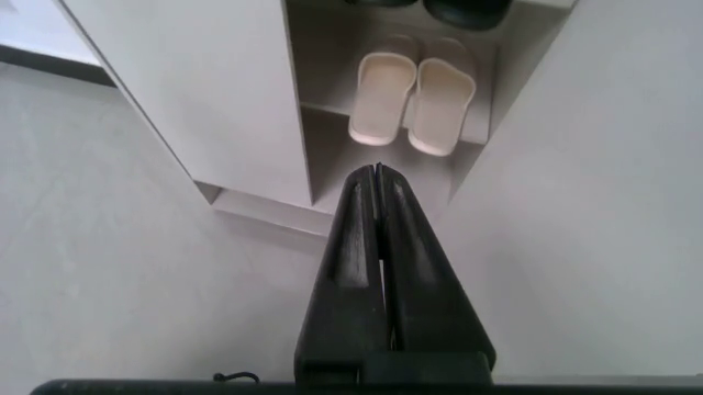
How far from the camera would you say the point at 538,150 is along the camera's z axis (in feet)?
1.27

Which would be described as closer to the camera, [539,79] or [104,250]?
[539,79]

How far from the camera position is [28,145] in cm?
101.8

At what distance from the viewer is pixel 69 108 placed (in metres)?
1.07

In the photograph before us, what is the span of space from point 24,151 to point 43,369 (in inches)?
23.72

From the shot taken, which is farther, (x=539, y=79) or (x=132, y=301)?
(x=132, y=301)

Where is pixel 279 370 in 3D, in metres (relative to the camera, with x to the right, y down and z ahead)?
(-0.153, 0.388, 0.796)

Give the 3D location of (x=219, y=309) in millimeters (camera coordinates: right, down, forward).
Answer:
(-303, 268, 843)

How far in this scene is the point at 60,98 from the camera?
1.08 metres

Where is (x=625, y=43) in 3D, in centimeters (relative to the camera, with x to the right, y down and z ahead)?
(21.0, -11.6, 27.1)

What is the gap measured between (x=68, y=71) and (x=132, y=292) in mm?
733

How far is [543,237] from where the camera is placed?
0.39 meters

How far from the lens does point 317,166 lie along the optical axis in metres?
0.82

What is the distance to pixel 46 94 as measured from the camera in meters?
1.09

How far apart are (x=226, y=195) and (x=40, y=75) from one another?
2.530 ft

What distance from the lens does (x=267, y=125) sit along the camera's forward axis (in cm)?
55.9

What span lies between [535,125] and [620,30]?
127 mm

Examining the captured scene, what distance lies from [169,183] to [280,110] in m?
0.60

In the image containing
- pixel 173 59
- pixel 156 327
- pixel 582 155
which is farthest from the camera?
pixel 156 327

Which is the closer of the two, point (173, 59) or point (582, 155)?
point (582, 155)

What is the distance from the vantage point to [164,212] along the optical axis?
0.94 m

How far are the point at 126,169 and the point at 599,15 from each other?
1074 mm

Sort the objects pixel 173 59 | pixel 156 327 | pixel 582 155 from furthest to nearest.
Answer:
pixel 156 327
pixel 173 59
pixel 582 155
